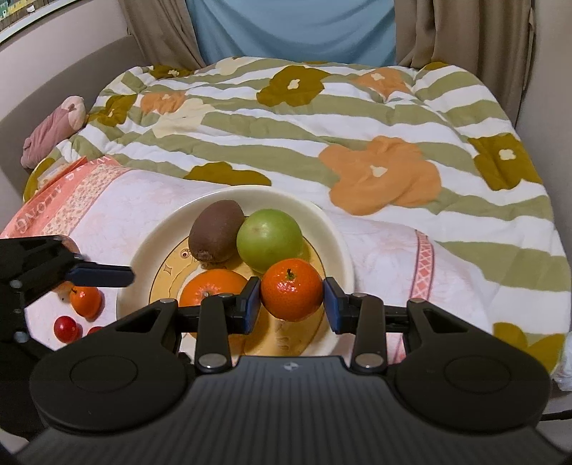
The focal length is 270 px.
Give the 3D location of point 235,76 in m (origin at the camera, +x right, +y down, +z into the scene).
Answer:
(-0.235, -0.622, 1.002)

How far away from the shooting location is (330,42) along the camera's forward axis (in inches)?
43.85

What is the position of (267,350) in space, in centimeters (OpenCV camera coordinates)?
(-1.6, 9.4, 17.8)

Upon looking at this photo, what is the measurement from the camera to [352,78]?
828 millimetres

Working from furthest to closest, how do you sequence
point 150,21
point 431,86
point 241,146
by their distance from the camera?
point 150,21
point 431,86
point 241,146

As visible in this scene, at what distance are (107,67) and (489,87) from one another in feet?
6.34

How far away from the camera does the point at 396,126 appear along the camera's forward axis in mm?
610

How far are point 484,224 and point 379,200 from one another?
0.712 ft

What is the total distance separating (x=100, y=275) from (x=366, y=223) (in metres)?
0.24

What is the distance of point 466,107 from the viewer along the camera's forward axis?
0.64 meters

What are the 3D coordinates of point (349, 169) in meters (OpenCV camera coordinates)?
(0.129, -0.114, 0.560)

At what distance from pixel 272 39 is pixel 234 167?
1.02 m

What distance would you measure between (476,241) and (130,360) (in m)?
0.49

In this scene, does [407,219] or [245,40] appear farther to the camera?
[245,40]

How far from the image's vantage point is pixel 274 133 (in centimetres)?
68.5

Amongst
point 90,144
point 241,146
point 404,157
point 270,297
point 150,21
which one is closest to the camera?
point 270,297

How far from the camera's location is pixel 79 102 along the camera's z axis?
2.664 ft

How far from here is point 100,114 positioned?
919 mm

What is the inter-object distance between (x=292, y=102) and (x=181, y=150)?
14.65 inches

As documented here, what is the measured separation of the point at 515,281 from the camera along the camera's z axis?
1.027ft

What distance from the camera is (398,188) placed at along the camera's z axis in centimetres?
50.4

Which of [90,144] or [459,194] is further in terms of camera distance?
[90,144]

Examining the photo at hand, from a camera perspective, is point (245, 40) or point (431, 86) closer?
point (431, 86)
